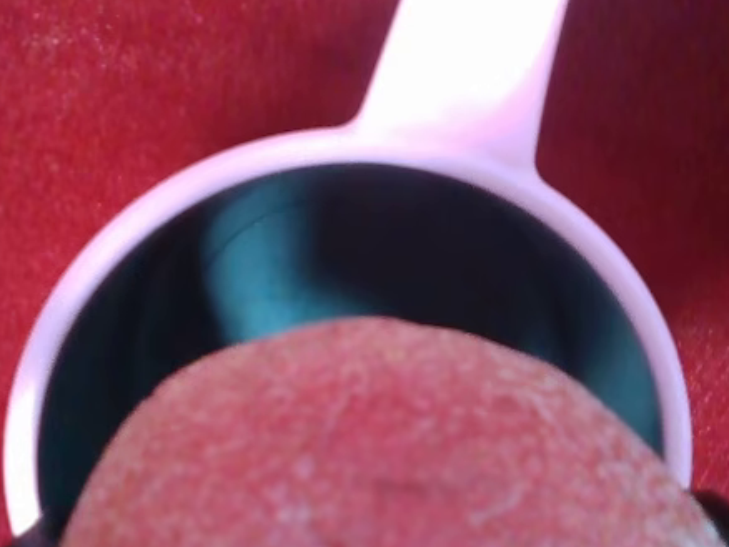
is the spot at (95,65) closer than 0.2 m to the camera
Options: No | Yes
Answer: Yes
checking depth order, the spot at (638,223) or the peach seen at (408,524) nearer the camera?
Options: the peach seen at (408,524) | the spot at (638,223)
Answer: the peach seen at (408,524)
the spot at (52,527) further than 0.24 m from cam
Options: No | Yes
Answer: No
distance camera the spot at (634,22)
Options: 0.361 m | 0.175 m
Answer: 0.175 m
How far away does the spot at (653,210) sit from the point where this was shot?
Options: 0.504 m | 0.183 m | 0.304 m | 0.837 m
Answer: 0.183 m
Please determine how far apart the spot at (634,22) and the peach seen at (408,524) are.
Options: 0.074 m | 0.122 m | 0.044 m
Answer: 0.122 m
how far is it the spot at (252,253) to the spot at (50,281)
Options: 0.039 m | 0.019 m | 0.013 m | 0.027 m
Answer: 0.039 m
Give me the range from the camera to the spot at (50,281).
Options: 0.180 m | 0.096 m
Answer: 0.180 m
